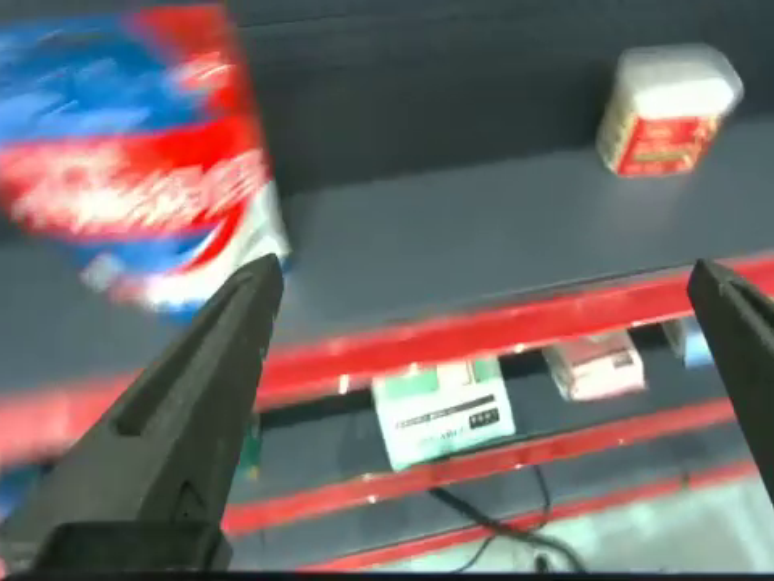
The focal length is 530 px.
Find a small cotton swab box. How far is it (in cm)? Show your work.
Position in the image: (668, 110)
Edge pixels: (611, 94), (720, 127)
Size in the image = √((720 - 611)² + (127 - 94)²) = 114 px
Actual size ≈ 8.6 cm
Distance from the camera = focal length · actual size / size in the image = 530 · 8.6 / 114 = 40.0 cm
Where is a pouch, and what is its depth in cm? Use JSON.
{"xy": [126, 178], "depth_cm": 28.8}
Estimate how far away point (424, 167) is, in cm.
45.1
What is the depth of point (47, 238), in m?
0.413
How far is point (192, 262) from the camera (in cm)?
33.6
